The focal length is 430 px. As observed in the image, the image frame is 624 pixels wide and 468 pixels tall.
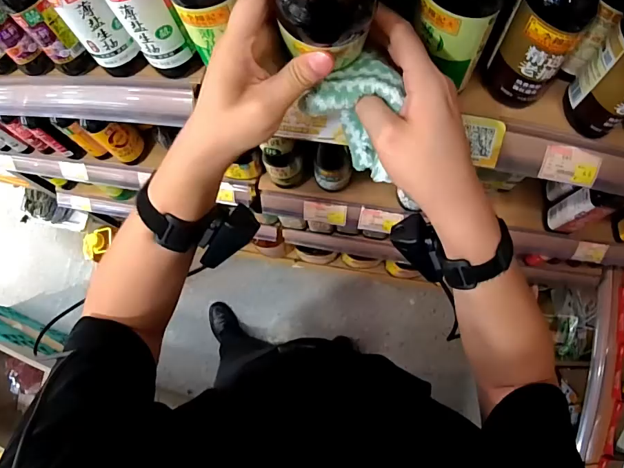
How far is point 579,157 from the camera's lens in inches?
14.97

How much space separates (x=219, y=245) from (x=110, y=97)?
24.9 centimetres

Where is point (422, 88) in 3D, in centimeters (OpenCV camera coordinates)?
(7.8, -9.8, 27.5)

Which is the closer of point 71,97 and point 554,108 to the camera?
point 554,108

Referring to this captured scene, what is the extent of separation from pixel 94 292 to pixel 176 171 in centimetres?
16.5

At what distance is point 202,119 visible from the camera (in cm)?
28.9

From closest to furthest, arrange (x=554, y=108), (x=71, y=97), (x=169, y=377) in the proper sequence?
(x=554, y=108) < (x=71, y=97) < (x=169, y=377)

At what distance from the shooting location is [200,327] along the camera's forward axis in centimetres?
159.7

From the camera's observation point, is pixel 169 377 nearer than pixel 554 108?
No

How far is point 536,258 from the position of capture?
0.964 m

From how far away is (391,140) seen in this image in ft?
0.929

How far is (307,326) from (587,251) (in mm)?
1154

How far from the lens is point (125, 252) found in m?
0.359

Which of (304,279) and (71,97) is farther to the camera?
(304,279)

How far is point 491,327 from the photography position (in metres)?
0.367

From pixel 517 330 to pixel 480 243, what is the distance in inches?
4.69

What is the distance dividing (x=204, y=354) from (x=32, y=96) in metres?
1.279

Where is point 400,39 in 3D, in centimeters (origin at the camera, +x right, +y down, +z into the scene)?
(6.5, -13.4, 27.2)

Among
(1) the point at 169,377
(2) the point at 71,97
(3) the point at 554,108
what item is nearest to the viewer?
(3) the point at 554,108

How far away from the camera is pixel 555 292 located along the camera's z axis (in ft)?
4.457

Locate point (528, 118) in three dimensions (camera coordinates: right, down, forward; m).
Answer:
(0.225, -0.113, 0.383)

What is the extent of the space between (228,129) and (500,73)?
265 mm

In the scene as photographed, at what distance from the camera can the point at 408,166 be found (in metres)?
0.285
